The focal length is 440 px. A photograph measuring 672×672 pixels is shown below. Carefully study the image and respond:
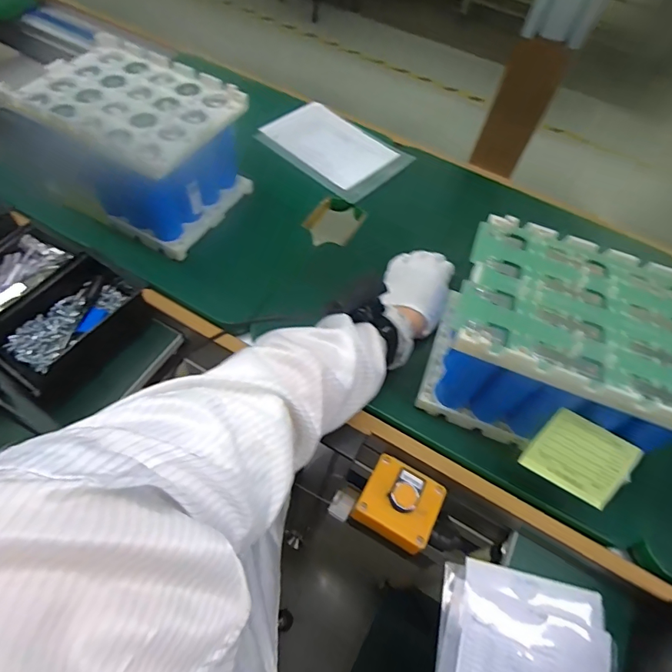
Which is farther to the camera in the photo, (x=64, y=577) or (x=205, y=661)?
(x=205, y=661)

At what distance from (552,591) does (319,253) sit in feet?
1.626

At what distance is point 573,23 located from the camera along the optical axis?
59.5 cm

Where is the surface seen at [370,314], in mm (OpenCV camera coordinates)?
(37, -23, 473)

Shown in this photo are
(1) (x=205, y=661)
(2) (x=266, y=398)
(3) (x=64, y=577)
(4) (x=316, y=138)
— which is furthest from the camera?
(4) (x=316, y=138)

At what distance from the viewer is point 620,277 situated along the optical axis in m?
0.461

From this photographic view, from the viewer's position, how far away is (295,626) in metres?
1.059

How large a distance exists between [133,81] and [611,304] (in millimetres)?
623

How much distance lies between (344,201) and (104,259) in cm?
36.8

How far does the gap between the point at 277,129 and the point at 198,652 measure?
2.547 ft

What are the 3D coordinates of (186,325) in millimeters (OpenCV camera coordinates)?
(-201, -14, 579)

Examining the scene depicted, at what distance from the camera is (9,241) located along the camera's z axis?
22.06 inches

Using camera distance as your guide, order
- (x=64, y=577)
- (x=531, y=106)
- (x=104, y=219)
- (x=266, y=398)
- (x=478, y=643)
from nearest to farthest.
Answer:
(x=64, y=577), (x=266, y=398), (x=478, y=643), (x=104, y=219), (x=531, y=106)

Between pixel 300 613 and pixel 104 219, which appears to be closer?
pixel 104 219

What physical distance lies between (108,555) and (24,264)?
1.765ft

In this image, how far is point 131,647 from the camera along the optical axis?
0.174m

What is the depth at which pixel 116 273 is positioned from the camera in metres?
0.555

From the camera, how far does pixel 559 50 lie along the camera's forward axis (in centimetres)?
62.4

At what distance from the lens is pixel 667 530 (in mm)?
495

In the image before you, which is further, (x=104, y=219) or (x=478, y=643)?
(x=104, y=219)

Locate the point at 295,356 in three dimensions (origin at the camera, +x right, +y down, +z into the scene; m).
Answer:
(-0.033, 0.016, 0.352)

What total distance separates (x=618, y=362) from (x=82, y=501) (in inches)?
16.65

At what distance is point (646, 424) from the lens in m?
0.421
